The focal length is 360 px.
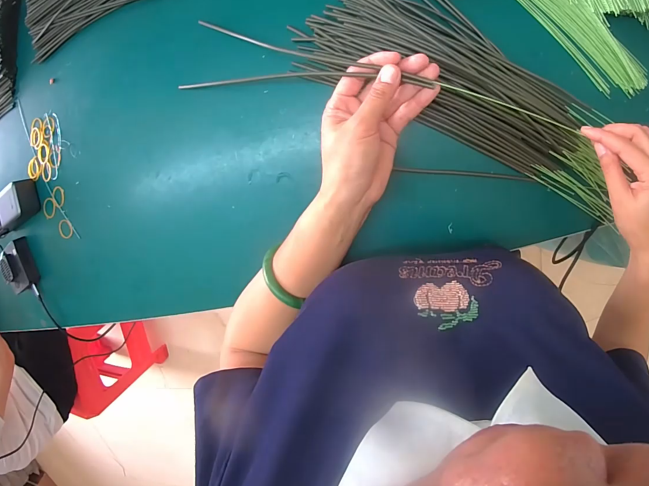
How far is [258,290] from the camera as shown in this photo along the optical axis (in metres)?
0.370

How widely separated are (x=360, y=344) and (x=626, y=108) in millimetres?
434

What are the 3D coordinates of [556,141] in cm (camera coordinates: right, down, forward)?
(24.8, -11.0, 32.0)

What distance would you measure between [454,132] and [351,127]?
0.136m

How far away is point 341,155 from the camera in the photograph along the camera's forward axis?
0.298 meters

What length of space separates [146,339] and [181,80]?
1.053 m

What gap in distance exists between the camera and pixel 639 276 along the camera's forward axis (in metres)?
0.256

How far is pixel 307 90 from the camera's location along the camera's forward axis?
364mm

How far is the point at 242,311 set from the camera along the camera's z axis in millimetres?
371

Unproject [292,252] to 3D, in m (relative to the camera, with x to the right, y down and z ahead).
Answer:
(-0.030, 0.009, 0.340)

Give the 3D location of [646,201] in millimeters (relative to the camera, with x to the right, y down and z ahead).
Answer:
(279, -32, 219)

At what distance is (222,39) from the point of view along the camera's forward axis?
35.0cm

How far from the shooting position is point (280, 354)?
263mm

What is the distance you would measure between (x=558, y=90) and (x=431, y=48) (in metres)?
0.153

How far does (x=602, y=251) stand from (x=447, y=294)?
0.581 metres

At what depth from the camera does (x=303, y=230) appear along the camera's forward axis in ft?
1.088

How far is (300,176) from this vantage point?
1.264ft

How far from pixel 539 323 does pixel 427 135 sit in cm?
23.2
